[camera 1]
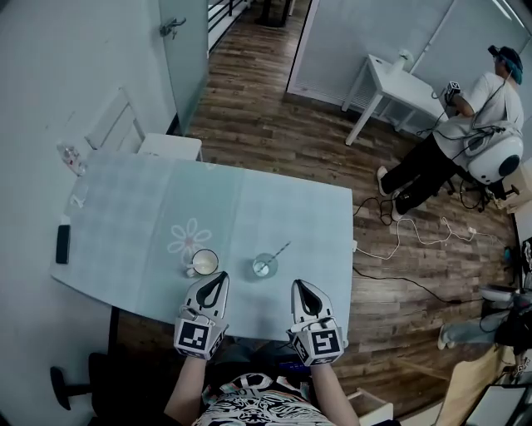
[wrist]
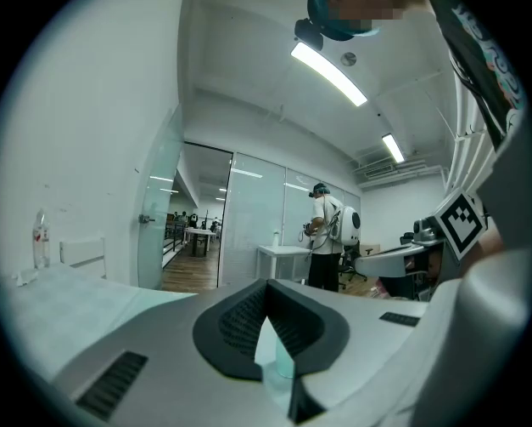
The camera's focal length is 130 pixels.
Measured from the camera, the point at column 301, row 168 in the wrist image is 2.74 m away.
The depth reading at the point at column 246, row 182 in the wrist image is 2.14 m.
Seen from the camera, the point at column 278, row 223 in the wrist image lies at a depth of 2.36 m.
